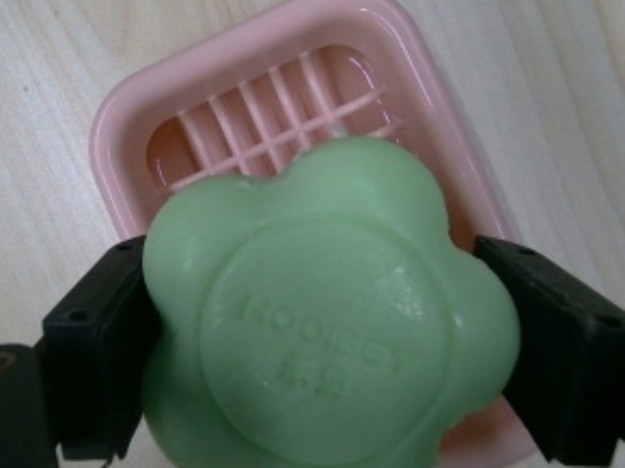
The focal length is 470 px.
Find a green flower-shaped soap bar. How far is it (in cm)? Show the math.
Location: (339, 341)
Opposite edges: (160, 312), (514, 312)
Apparent size = 514 - 160 = 354 px
Real size: about 5.4 cm
Depth = focal length * real size / apparent size = 470 * 5.4 / 354 = 7.2 cm
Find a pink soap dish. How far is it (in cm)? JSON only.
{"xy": [317, 72], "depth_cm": 12.3}
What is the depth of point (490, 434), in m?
0.11
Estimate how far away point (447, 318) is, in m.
0.07
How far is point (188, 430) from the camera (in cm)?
7.2
